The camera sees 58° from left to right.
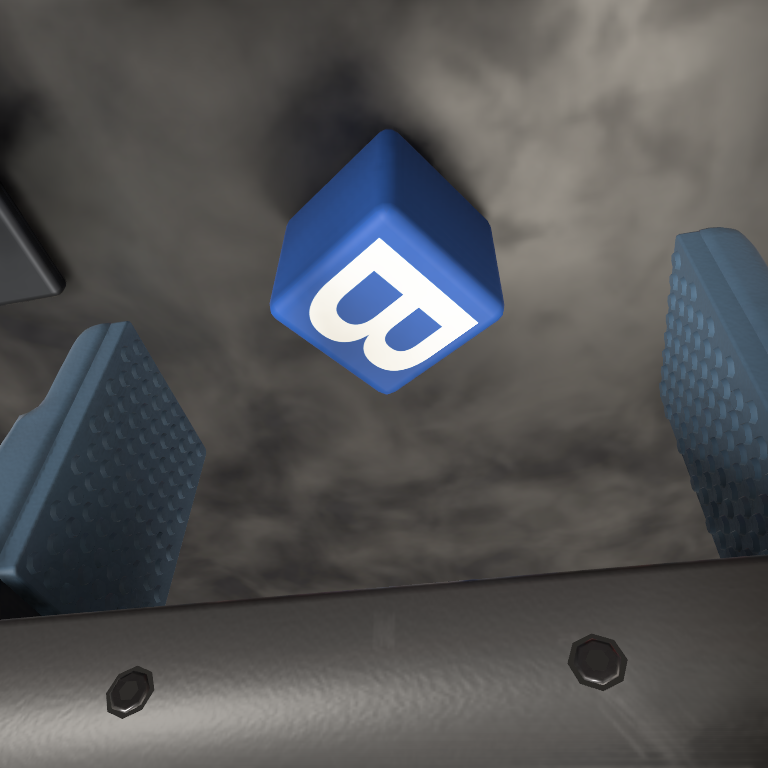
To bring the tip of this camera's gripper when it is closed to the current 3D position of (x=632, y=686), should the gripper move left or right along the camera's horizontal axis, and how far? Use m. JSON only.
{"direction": "right", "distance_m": 0.016}

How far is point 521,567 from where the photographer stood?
13.76 inches

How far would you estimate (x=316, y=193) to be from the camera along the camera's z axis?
205 millimetres

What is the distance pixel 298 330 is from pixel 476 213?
64 mm

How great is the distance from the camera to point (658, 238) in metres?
0.214

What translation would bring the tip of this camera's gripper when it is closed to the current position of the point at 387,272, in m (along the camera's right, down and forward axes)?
(-0.003, -0.022, 0.037)

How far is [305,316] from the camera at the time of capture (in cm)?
17.9

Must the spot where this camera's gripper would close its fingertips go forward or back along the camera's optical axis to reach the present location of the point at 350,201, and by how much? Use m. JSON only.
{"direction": "forward", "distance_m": 0.044}

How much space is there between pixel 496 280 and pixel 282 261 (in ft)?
0.192

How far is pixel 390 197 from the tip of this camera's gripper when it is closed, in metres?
0.049

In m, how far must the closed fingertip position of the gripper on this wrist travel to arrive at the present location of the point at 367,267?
0.044

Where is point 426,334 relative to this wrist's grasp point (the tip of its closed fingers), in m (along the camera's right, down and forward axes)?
(0.007, -0.008, 0.051)

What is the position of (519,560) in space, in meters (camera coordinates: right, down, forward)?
(0.068, 0.088, 0.345)

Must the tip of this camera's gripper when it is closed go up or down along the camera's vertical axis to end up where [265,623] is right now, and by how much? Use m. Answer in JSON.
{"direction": "down", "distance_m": 0.028}

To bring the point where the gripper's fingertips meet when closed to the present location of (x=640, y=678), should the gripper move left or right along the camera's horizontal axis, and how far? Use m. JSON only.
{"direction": "right", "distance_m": 0.017}

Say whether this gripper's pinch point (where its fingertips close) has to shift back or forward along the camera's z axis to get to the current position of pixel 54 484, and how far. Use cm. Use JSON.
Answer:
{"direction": "back", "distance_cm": 3.2}

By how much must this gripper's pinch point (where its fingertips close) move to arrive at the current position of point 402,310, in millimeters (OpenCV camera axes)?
(1, -14, 46)

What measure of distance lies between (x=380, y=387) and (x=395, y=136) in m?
0.069

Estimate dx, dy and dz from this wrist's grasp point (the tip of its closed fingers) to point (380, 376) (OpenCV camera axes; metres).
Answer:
(-0.005, 0.003, 0.062)

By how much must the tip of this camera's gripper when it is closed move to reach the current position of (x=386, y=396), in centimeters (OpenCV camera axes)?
(-0.3, 1.0, 13.3)
